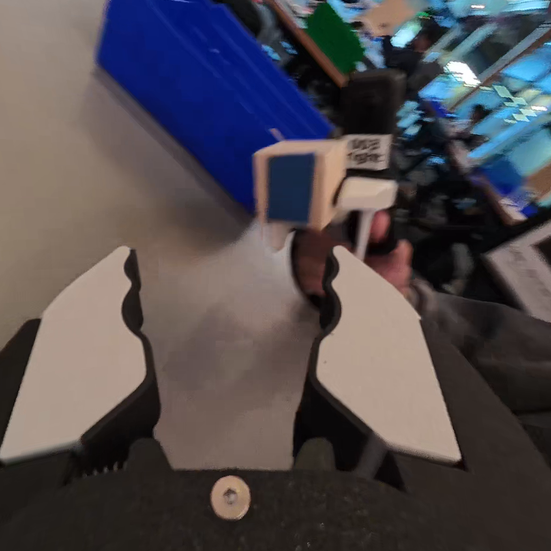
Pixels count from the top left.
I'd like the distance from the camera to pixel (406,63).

311.0 cm.

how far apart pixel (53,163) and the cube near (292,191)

22.5 cm.

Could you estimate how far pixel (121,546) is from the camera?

4.2 cm.

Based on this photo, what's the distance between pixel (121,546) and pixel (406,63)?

382.0 cm.

